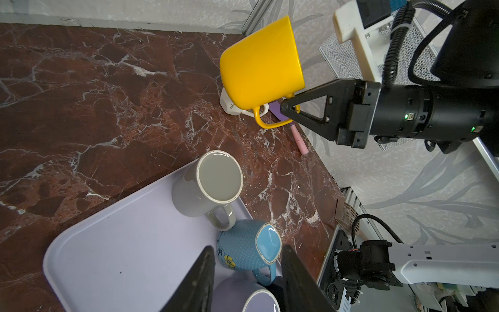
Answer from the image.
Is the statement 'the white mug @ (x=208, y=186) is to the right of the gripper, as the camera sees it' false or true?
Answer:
False.
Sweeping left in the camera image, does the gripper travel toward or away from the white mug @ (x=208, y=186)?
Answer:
Toward.
